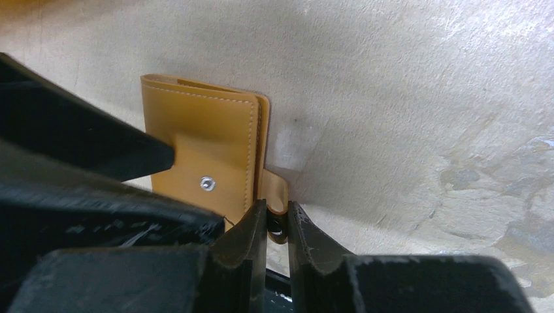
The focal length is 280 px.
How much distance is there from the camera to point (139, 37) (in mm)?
162

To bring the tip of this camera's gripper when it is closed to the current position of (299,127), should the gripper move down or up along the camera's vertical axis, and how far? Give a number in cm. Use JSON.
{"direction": "up", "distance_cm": 4.4}

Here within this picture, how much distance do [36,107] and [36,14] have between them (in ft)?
0.406

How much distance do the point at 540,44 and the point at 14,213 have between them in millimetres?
172

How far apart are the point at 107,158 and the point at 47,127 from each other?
26mm

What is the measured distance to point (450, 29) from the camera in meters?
0.114

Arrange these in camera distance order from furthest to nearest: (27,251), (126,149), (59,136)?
(126,149) → (59,136) → (27,251)

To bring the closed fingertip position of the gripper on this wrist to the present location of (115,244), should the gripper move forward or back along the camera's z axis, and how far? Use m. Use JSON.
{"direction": "back", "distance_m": 0.065}

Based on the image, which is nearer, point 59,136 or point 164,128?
point 59,136

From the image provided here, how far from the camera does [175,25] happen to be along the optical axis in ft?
0.500

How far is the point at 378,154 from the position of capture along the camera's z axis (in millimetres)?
142

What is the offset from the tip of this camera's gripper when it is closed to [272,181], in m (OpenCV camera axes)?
(-0.004, -0.014, 0.013)

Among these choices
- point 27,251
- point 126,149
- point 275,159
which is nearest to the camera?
point 27,251

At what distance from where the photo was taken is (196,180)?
6.21 inches

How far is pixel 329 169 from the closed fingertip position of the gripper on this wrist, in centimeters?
3.5

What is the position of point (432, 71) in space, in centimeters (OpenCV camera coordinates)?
(6.5, -3.8, 12.1)

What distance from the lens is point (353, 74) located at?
13.2cm

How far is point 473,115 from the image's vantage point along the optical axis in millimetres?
122

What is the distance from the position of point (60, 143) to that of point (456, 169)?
17.5 centimetres

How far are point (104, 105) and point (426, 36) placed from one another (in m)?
0.195

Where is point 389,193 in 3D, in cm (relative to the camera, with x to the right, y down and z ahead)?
(5.6, 1.7, 14.8)

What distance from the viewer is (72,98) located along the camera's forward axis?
0.373 feet

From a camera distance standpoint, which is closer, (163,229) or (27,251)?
(27,251)

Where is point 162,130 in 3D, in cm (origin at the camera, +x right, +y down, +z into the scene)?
(-6.5, -1.6, 15.2)

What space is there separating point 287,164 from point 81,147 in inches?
3.88

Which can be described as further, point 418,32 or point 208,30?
point 208,30

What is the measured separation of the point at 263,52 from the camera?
0.142m
